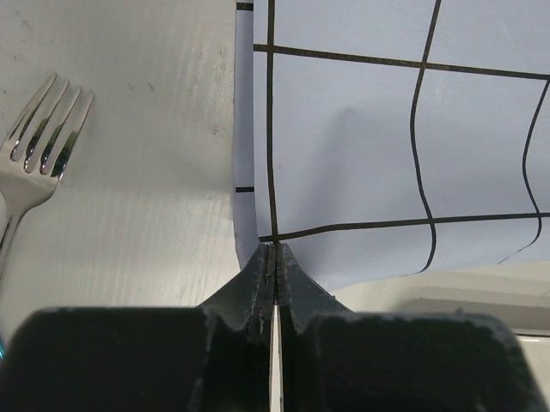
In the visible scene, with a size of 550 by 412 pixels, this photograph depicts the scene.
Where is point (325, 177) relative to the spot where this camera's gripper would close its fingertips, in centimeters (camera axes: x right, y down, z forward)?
(2.5, -3.4, 2.1)

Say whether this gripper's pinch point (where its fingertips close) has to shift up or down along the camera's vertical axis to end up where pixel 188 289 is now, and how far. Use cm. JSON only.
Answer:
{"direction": "down", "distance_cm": 2.7}

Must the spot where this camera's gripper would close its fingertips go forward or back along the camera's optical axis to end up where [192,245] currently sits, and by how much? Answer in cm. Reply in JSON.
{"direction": "forward", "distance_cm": 3.2}

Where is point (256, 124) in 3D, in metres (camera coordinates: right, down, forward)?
(-0.009, -0.040, 0.159)

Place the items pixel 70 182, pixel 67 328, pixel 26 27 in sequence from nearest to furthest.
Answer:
pixel 67 328 < pixel 26 27 < pixel 70 182

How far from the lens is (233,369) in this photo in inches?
1.81

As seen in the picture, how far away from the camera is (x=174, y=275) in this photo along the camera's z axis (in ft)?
0.608

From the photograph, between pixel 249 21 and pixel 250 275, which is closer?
pixel 250 275

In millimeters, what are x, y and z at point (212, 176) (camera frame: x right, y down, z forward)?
(-31, -16, 168)

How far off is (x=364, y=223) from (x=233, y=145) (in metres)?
0.079

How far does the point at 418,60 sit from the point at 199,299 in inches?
6.81

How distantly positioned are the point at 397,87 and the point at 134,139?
0.130m

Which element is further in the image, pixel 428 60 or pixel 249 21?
pixel 428 60

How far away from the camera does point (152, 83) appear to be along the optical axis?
0.476 ft

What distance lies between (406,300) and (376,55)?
16.0 centimetres

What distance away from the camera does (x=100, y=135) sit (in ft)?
0.489

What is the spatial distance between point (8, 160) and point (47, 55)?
0.148ft

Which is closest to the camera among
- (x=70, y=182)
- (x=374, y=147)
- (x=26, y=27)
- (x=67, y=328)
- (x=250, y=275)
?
(x=67, y=328)

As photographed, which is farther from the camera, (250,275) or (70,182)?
(70,182)

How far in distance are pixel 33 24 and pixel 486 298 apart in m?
0.317

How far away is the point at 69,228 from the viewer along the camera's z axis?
16.3 cm

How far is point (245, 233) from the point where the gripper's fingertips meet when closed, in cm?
3.6

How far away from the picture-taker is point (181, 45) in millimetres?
141

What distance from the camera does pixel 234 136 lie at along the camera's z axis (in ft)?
0.532

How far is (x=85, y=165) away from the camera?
0.153 m

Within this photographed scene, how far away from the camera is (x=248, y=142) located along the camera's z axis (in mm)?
165

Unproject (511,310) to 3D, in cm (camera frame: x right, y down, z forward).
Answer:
(19.1, 8.2, 27.0)
